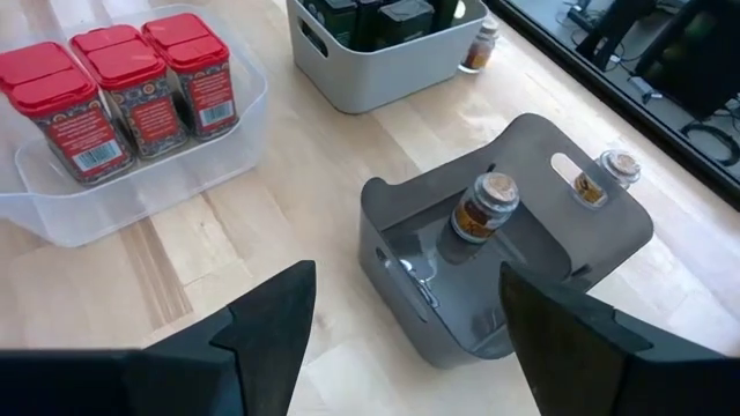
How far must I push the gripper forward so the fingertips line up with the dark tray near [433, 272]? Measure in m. 0.184
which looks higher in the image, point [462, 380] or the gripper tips the gripper tips
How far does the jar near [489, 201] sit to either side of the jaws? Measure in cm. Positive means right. 8.1
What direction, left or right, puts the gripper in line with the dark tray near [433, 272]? right
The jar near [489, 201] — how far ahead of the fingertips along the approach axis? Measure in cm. 18.4
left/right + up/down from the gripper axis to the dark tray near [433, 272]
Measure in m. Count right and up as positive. [0.040, -0.105]
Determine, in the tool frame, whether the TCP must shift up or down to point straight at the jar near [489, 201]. down
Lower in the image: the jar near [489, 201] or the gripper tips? the gripper tips
